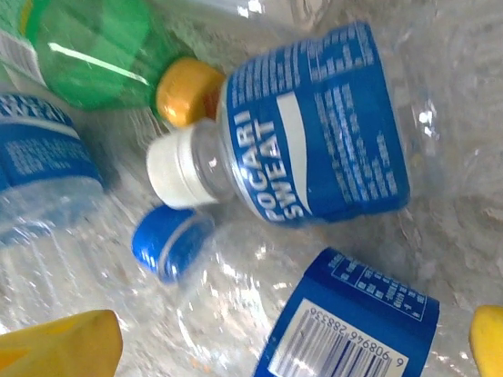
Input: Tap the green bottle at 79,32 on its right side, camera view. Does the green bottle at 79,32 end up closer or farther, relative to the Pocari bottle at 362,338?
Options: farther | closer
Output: farther
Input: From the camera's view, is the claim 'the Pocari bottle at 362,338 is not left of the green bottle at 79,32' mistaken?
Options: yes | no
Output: no
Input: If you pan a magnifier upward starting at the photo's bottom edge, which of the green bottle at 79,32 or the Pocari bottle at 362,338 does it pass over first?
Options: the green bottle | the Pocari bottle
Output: the Pocari bottle
